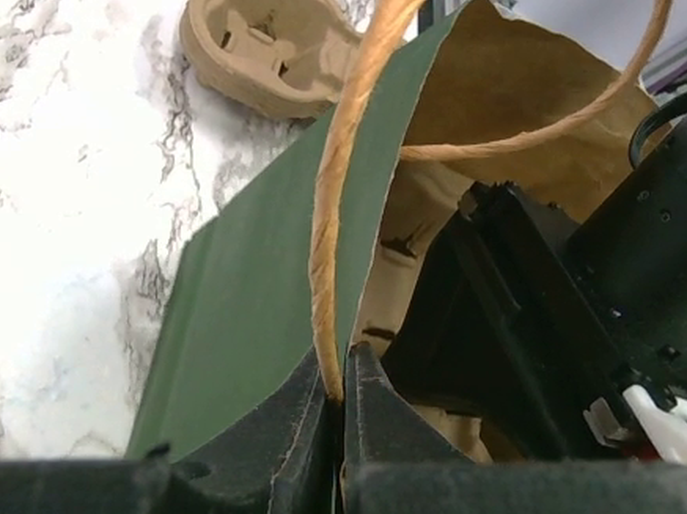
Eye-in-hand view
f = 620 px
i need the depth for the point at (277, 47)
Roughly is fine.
Around 46 cm.
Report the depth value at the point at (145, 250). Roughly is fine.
Around 39 cm.
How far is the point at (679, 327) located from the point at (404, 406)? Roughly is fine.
Around 9 cm.
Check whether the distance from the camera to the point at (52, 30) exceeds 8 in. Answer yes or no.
Yes.
